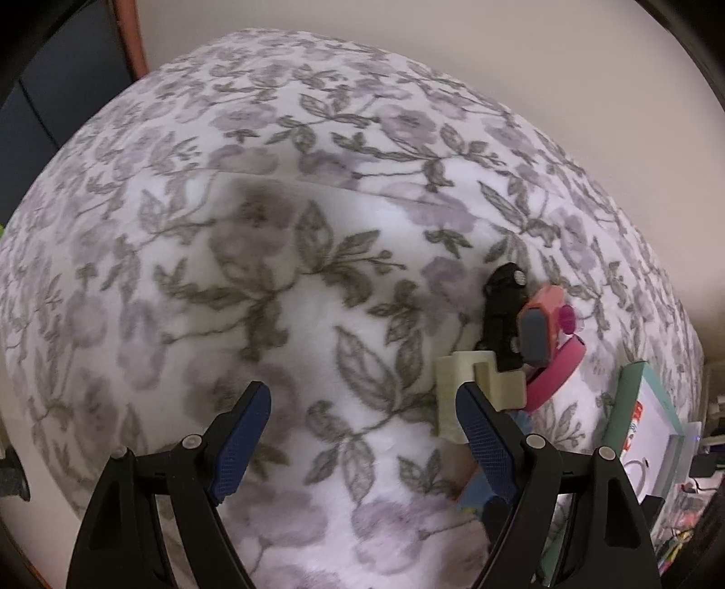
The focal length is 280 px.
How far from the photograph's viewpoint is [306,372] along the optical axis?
0.523ft

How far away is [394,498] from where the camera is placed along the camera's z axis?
0.143 meters

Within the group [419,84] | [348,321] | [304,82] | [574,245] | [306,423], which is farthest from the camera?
[419,84]

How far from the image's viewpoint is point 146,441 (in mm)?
130

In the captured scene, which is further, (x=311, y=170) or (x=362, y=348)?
(x=311, y=170)

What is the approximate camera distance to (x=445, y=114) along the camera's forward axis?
0.252 metres

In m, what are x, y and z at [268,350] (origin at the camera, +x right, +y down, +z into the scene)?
(-0.055, 0.024, 0.160)

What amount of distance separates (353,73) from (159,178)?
26.8 centimetres

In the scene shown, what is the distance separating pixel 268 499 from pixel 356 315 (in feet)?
0.424

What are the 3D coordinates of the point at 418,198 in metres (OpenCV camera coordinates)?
(0.045, -0.090, 0.207)

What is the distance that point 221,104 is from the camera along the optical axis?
224 mm

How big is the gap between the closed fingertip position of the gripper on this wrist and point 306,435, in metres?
0.052

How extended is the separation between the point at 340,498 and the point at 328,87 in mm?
391

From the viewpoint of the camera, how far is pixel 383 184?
207mm

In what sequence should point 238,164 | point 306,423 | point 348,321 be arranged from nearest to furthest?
point 306,423
point 348,321
point 238,164

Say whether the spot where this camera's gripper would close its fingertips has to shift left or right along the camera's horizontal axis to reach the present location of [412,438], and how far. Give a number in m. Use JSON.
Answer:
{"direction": "right", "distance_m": 0.032}

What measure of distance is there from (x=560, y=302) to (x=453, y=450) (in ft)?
0.391

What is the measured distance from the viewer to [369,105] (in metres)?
0.241

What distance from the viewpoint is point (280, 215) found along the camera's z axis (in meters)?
0.184

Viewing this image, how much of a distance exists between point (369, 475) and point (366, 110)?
1.056 ft

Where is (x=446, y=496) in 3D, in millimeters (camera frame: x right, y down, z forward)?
(55, 121, 146)

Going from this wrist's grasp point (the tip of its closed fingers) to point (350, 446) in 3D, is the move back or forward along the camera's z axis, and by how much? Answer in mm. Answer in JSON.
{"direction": "forward", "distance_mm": 20}

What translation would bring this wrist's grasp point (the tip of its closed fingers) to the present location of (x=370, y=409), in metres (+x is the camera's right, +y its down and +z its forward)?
(0.006, 0.023, 0.027)

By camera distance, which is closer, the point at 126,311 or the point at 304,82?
the point at 126,311

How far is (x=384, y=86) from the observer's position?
0.258 metres

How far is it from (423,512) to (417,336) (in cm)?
11.8
